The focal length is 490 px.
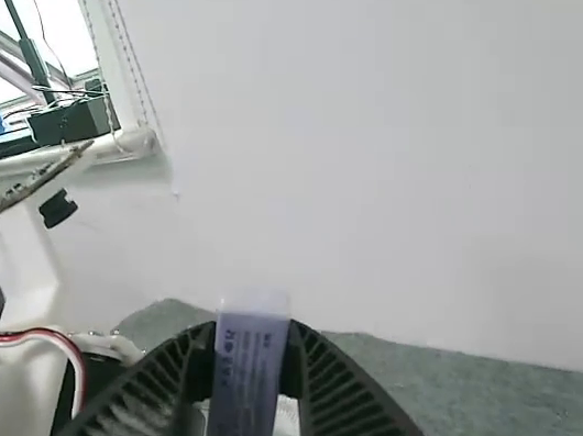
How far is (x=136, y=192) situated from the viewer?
2.468ft

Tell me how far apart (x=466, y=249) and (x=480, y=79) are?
16.8 cm

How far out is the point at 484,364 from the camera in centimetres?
49.4

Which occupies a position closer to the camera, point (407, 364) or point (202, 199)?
point (407, 364)

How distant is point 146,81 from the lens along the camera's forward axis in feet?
2.111

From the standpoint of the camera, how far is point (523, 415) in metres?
0.426

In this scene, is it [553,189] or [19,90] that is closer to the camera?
[553,189]

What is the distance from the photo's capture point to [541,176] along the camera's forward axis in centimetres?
45.1

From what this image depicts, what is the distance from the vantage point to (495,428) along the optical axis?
1.386 ft

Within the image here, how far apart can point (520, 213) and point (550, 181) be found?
0.039 m

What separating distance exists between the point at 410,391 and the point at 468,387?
0.053 meters

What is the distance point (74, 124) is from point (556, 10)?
74.2 centimetres

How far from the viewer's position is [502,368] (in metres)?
0.481

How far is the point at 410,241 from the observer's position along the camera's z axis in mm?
542

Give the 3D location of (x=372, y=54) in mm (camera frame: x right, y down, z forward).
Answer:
(78, -159, 490)

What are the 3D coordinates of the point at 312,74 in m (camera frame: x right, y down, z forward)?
(0.022, -0.152, 0.528)

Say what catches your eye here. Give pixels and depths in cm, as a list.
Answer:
- lilac eraser [240,401]: 12.1 cm

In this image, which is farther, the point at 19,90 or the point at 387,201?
the point at 19,90
